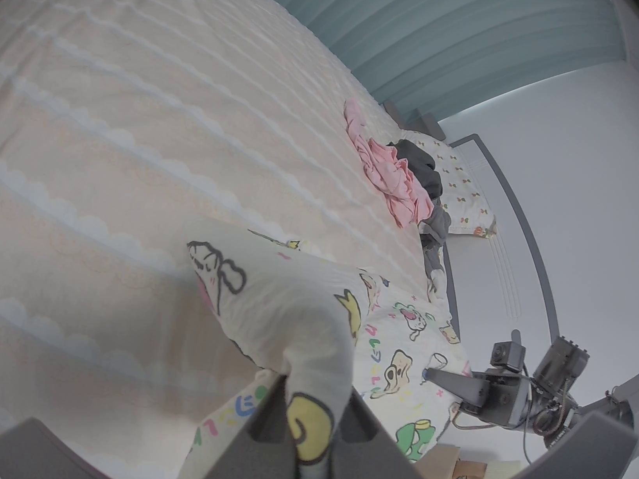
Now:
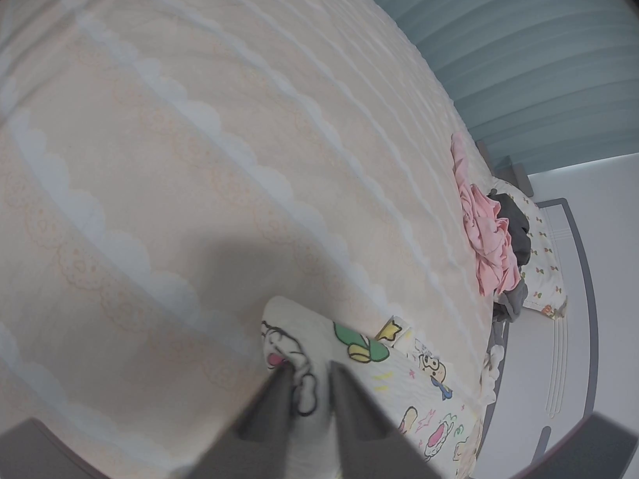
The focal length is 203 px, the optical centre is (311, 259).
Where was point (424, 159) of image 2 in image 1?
[308, 126]
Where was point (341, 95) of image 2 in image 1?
[220, 95]
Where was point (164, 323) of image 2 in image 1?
[122, 262]
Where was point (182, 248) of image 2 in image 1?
[126, 216]
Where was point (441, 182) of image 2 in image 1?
[330, 141]
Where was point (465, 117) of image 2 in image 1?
[367, 82]
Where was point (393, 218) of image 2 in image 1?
[277, 174]
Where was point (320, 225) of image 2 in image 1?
[213, 187]
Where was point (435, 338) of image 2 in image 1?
[348, 261]
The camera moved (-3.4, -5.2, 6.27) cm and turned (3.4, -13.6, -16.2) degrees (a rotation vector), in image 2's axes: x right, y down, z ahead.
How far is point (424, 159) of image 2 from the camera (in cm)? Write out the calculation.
In image 1: (308, 126)
Lens distortion: too large to triangulate
Depth by eye ≈ 26.1 cm
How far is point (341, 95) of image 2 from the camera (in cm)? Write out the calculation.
In image 1: (220, 95)
Lens distortion: too large to triangulate
Depth by eye ≈ 16.6 cm
